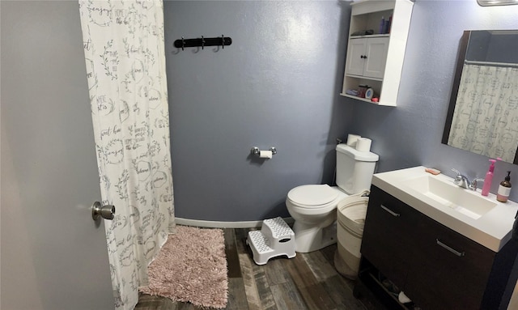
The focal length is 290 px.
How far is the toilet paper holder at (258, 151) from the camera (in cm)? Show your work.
Edges: (250, 151), (276, 151)
Physical size ≈ 23.8 cm
Size in pixels = 276 - 250 = 26 px
Distance = focal length × physical size / size in pixels = 290 × 23.8 / 26 = 265.5 cm
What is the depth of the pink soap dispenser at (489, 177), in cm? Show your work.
Edges: (492, 159), (484, 196)
Physical size ≈ 21.2 cm
Size in pixels = √((492 - 484)² + (196 - 159)²) = 38 px
Distance = focal length × physical size / size in pixels = 290 × 21.2 / 38 = 161.8 cm
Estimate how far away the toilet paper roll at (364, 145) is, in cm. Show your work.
Edges: (355, 145), (371, 145)
Physical size ≈ 13.4 cm
Size in pixels = 371 - 355 = 16 px
Distance = focal length × physical size / size in pixels = 290 × 13.4 / 16 = 242.9 cm
